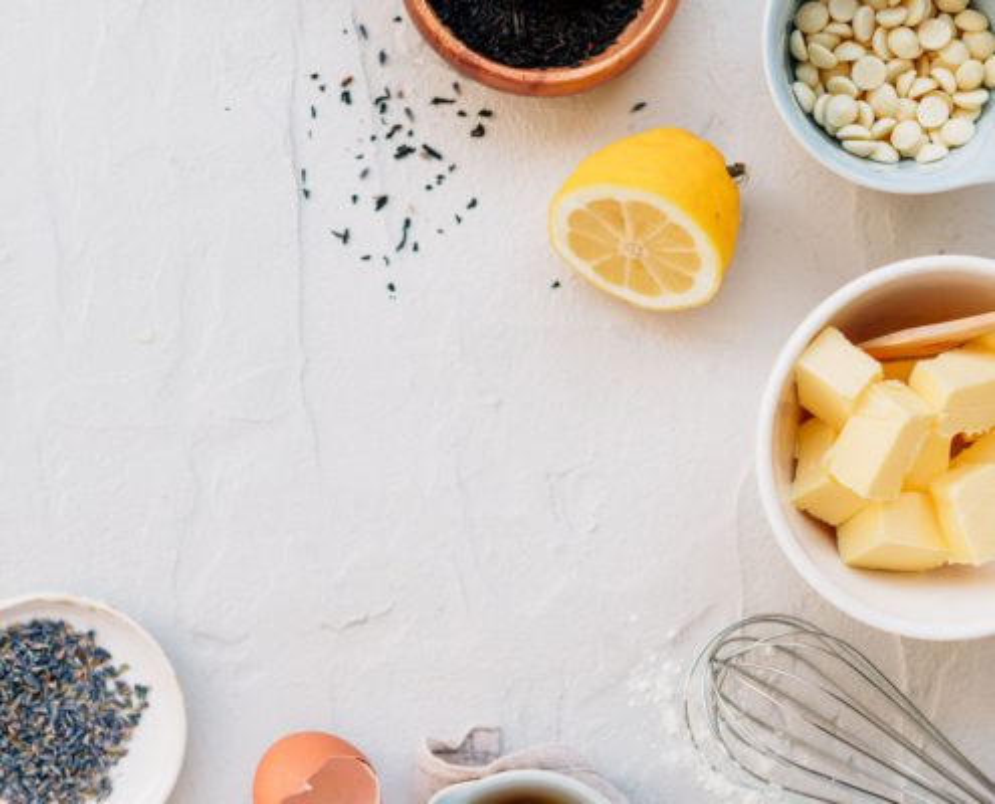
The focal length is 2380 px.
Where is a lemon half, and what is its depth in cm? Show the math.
Location: (650, 220)
Opposite edges: (549, 220), (738, 220)
Size in the image = 738 − 549 = 189 px
Real size ≈ 6.5 cm
Depth = focal length × real size ÷ size in the image = 2380 × 6.5 ÷ 189 = 81.9 cm
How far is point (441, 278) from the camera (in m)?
0.860
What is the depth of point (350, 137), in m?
0.860
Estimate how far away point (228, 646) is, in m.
0.852
